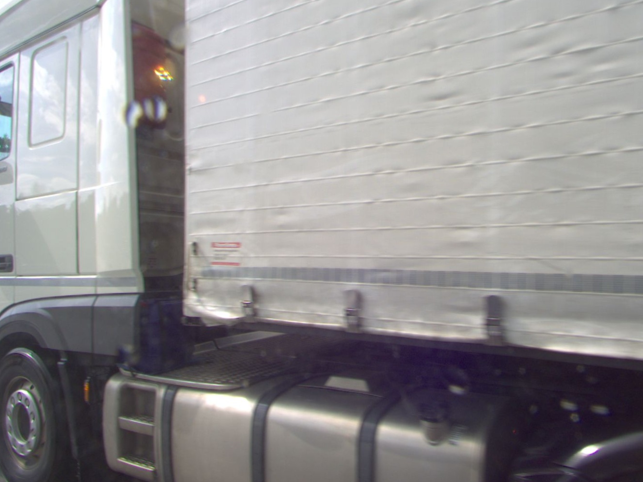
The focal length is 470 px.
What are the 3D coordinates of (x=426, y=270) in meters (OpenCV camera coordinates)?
(0.36, 0.10, 1.60)

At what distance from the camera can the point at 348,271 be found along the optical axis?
180 cm

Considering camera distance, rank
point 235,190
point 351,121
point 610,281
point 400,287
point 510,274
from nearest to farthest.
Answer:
1. point 610,281
2. point 510,274
3. point 400,287
4. point 351,121
5. point 235,190

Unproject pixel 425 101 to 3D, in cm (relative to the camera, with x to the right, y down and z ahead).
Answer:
(34, -44, 156)

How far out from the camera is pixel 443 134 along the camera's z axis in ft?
5.09

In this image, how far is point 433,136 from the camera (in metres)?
1.54

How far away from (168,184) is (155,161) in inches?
10.4

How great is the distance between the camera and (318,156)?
197 centimetres

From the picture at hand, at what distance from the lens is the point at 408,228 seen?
5.25 ft

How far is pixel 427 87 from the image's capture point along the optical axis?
1552mm

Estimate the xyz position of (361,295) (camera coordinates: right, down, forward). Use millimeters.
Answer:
(143, 185, 1659)

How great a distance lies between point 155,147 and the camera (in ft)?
8.23

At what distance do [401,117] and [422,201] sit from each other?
28 centimetres

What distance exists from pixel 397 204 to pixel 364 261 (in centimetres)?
24

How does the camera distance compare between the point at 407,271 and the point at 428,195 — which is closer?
the point at 428,195

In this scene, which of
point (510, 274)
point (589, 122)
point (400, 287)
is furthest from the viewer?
point (400, 287)

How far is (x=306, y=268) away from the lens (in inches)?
76.0

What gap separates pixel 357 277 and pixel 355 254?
29 centimetres

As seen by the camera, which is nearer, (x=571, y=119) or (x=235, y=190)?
(x=571, y=119)

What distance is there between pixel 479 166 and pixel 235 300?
3.98 feet

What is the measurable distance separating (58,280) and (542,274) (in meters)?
2.96

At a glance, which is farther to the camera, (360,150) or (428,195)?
(360,150)

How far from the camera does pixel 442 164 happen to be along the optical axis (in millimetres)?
1537
